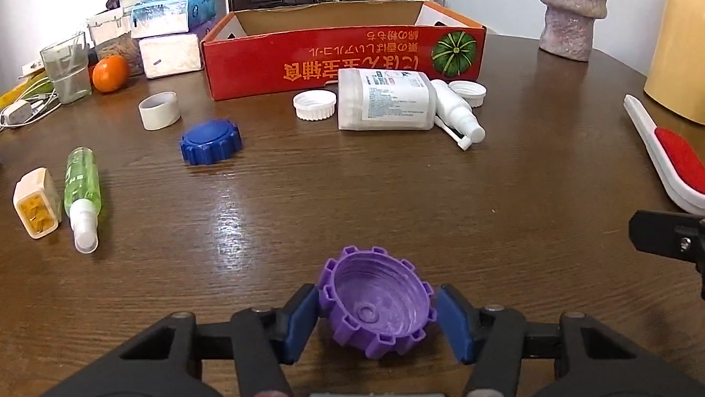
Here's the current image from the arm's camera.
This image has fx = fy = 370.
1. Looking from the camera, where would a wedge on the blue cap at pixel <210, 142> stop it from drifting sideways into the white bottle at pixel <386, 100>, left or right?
right
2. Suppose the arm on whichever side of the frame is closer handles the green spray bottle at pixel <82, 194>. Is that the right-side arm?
no
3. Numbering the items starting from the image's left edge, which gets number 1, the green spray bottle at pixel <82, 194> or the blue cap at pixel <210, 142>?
the green spray bottle
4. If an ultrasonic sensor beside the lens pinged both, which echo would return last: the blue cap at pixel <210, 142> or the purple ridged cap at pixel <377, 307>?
the blue cap
